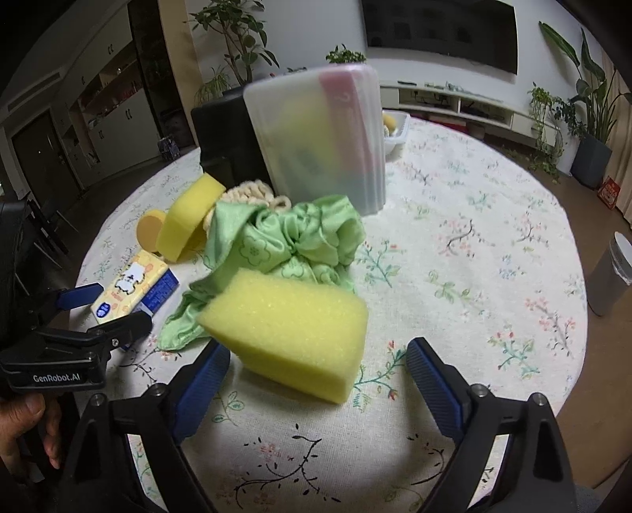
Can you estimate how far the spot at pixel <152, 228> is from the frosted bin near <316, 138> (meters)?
Best guess: 0.168 meters.
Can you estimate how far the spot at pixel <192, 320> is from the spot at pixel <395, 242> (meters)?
Best guess: 0.151 meters.
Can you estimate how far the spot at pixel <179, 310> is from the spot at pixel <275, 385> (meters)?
Best guess: 0.084 meters.
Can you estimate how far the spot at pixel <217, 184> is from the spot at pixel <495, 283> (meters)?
Best guess: 0.234 meters.
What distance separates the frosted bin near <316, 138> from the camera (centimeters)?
About 15.3 centimeters from the camera.
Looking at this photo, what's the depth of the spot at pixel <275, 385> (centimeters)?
Looks like 11.4 centimeters.
